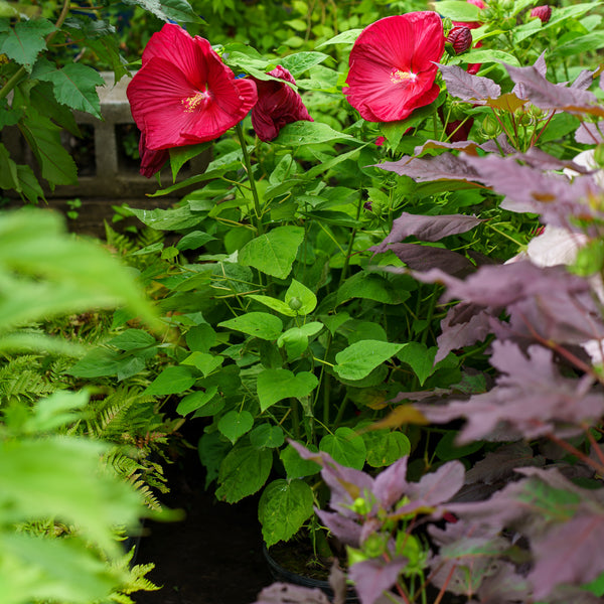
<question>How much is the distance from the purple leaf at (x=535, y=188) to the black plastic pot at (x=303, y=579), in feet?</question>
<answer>approx. 3 feet</answer>
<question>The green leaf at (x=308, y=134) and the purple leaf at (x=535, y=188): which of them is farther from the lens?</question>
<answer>the green leaf</answer>
